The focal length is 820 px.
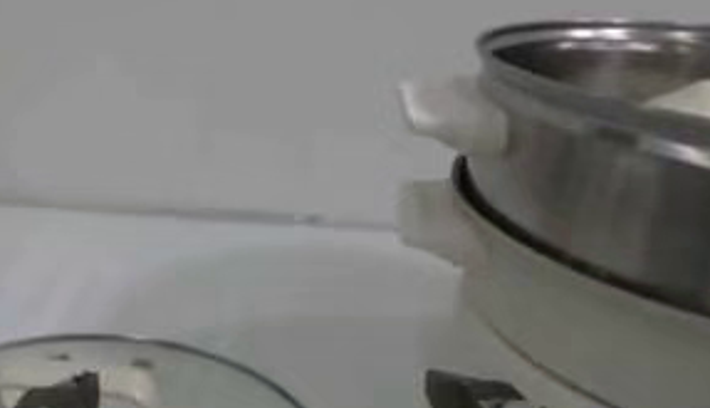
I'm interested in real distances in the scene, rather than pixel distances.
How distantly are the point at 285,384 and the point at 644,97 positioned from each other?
0.933 ft

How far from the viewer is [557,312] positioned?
1.204ft

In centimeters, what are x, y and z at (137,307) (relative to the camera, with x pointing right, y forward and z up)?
(-16.0, 58.0, -7.6)

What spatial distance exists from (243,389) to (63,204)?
0.342 metres

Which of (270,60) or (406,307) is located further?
(270,60)

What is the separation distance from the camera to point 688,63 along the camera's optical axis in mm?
540

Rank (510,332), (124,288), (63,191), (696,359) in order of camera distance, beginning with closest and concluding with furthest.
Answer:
(696,359), (510,332), (124,288), (63,191)

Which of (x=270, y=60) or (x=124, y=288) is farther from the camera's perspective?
(x=270, y=60)

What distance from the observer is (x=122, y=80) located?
2.305ft

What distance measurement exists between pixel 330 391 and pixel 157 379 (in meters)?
0.108

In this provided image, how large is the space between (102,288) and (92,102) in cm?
19.4

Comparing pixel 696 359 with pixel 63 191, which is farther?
pixel 63 191

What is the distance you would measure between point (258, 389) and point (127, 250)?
224mm

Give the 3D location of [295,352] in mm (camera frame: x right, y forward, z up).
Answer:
(-42, 549, -100)

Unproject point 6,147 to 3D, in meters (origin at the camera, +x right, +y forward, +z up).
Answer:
(-0.325, 0.717, 0.053)

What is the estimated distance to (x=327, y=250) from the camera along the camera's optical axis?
0.706 metres

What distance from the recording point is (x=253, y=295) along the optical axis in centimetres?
61.8

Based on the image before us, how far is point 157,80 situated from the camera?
27.76 inches

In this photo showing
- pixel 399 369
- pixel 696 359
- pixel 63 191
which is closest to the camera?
pixel 696 359

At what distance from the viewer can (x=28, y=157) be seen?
722mm

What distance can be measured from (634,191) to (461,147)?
0.087 meters

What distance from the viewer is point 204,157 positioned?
734 millimetres

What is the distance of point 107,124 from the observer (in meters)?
0.717
